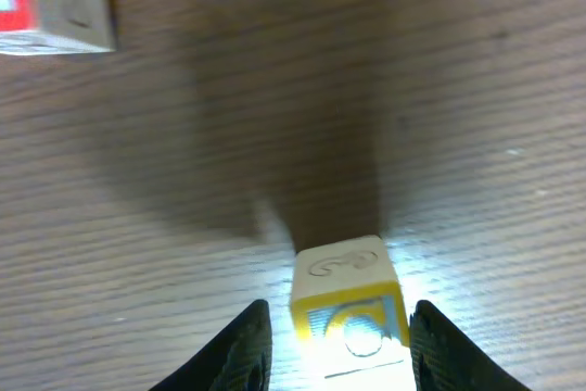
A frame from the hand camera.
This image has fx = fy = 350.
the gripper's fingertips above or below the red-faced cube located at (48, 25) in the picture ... below
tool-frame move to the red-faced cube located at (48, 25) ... left: 6.2 cm, up: 7.2 cm, forward: 1.3 cm
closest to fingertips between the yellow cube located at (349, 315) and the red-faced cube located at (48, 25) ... the yellow cube
